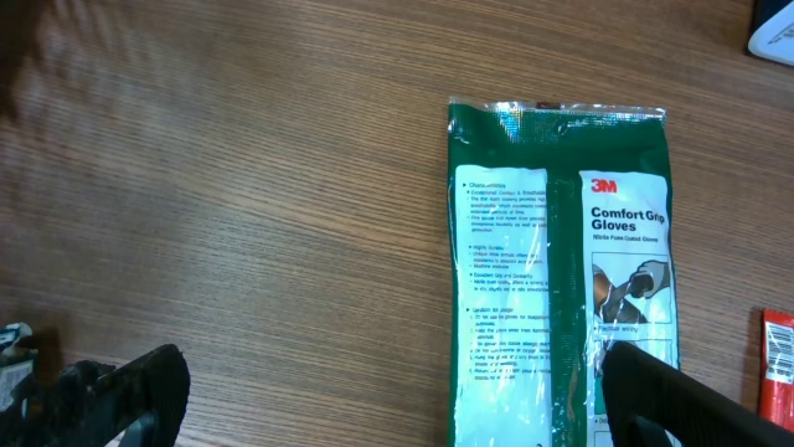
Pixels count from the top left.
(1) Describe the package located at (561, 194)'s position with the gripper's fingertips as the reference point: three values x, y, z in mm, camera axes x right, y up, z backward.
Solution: (94, 51, -135)
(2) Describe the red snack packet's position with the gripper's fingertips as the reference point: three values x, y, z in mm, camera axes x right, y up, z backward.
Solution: (216, -72, -133)
